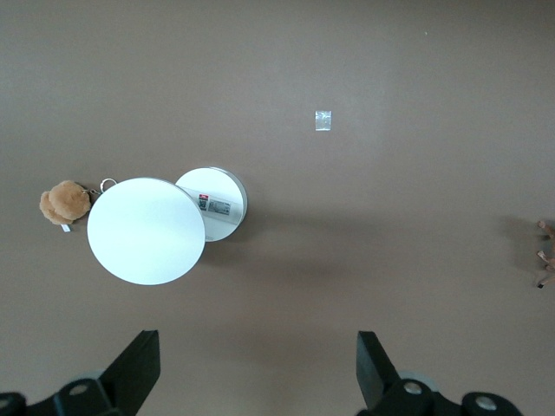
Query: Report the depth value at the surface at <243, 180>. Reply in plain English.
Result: Its depth is about 54.9 cm.
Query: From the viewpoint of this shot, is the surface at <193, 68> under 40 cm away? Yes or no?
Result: No
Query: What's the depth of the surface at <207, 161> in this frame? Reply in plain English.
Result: It's 54.6 cm away.
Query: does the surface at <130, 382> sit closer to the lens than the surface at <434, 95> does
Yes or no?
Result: Yes
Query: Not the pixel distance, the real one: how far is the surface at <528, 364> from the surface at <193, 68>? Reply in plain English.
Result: They're about 74.9 cm apart.
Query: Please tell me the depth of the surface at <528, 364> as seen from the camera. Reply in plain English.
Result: 57.8 cm from the camera.
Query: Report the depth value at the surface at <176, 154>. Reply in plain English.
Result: About 54.7 cm from the camera.
